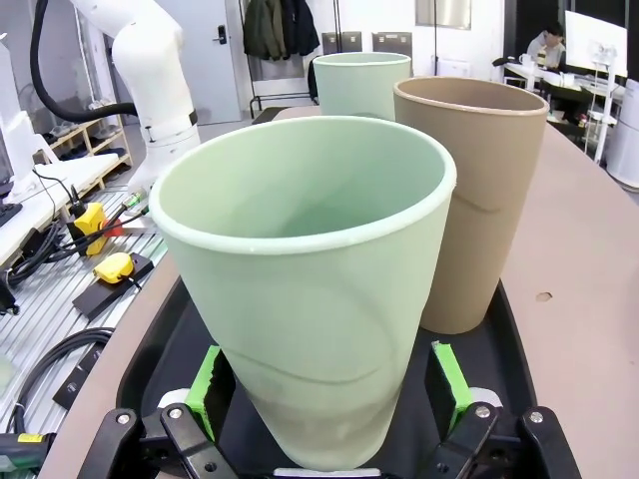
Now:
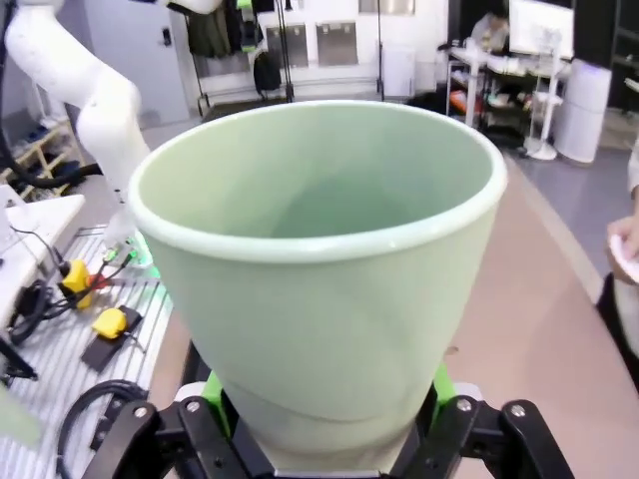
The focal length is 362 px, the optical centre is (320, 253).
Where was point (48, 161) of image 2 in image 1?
[93, 145]
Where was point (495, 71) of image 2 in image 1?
[551, 86]
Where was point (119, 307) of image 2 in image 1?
[130, 254]
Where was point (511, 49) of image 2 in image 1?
[567, 64]
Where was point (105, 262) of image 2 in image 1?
[124, 207]
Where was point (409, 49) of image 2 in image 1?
[465, 64]
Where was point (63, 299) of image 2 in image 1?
[71, 243]
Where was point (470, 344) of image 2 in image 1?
[564, 291]
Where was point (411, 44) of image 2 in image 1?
[467, 60]
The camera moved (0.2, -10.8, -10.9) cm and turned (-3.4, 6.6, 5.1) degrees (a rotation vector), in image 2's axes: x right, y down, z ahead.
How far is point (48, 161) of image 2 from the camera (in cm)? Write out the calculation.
Same point in image 1: (93, 145)
Lens distortion: too large to triangulate
Depth ~ 249.4 cm
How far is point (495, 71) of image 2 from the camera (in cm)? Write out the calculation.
Same point in image 1: (551, 86)
Lens distortion: too large to triangulate
Depth ~ 214.6 cm
